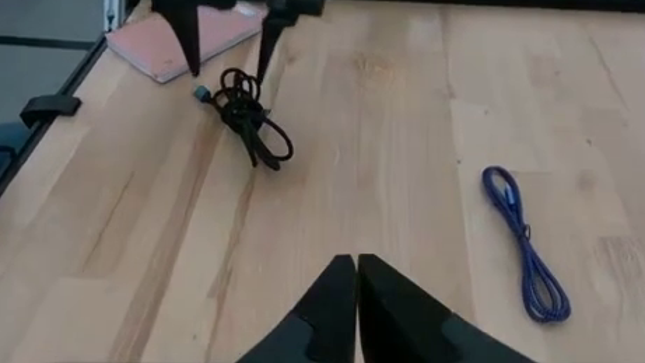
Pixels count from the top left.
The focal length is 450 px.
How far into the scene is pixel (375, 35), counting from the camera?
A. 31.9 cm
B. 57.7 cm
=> B. 57.7 cm
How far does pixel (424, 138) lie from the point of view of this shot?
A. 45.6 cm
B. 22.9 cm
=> A. 45.6 cm
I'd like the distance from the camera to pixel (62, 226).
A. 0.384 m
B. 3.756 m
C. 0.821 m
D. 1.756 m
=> A. 0.384 m
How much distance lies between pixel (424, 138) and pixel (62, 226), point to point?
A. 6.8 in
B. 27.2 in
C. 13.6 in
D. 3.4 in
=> C. 13.6 in
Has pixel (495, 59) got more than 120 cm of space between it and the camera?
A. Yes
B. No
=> B. No
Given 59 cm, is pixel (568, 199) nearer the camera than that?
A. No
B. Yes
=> B. Yes
